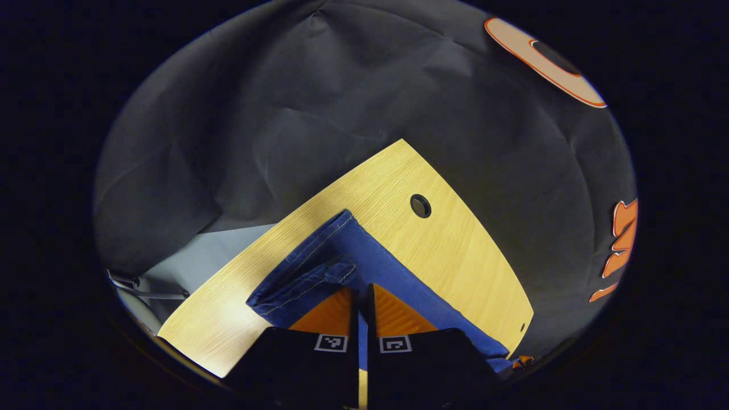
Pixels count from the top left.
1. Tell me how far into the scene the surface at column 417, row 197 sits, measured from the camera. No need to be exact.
41 centimeters.
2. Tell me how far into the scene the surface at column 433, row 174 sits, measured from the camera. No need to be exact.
48 centimeters.
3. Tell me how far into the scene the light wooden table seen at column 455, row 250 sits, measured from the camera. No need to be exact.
39 centimeters.
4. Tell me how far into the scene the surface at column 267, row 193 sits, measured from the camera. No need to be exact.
75 centimeters.
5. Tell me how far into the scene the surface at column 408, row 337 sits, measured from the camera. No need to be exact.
7 centimeters.
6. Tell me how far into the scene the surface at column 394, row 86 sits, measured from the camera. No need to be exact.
35 centimeters.
